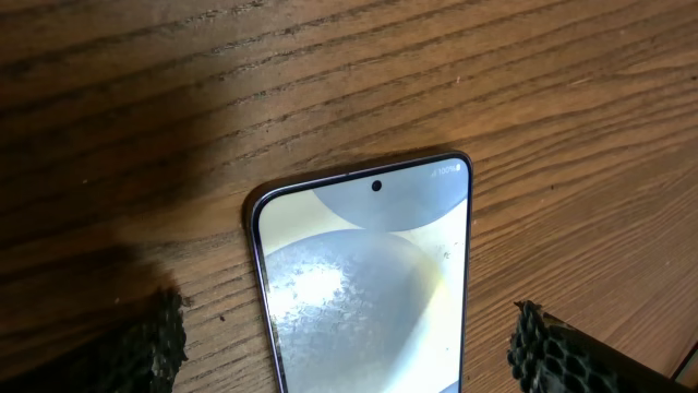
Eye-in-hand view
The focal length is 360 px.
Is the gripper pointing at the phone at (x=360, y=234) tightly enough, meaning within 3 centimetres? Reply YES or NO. YES
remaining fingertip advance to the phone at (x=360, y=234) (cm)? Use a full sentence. Measured along the approach axis, the fingertips are short of the phone at (x=360, y=234) by 2.2 centimetres.
